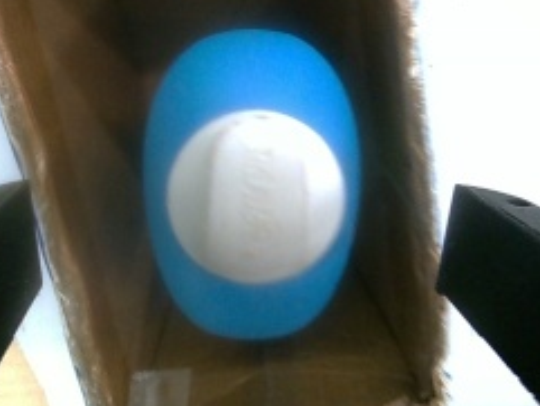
what is distance of point (476, 102) to the camera
A. 557 millimeters B. 143 millimeters C. 282 millimeters
C
Of point (350, 351) and point (458, 99), which one is farther from the camera?
A. point (458, 99) B. point (350, 351)
A
Is point (45, 63) more than 80 millimeters from where the picture was taken?
A. Yes B. No
A
I'm wondering how far point (458, 99) is from point (467, 120). Use millimeters.
12 millimeters
Given 700 millimeters, is point (467, 120) nearer the camera than that?
A. Yes B. No
A
Report the depth value at point (440, 52).
A. 60 millimeters B. 128 millimeters C. 274 millimeters
C
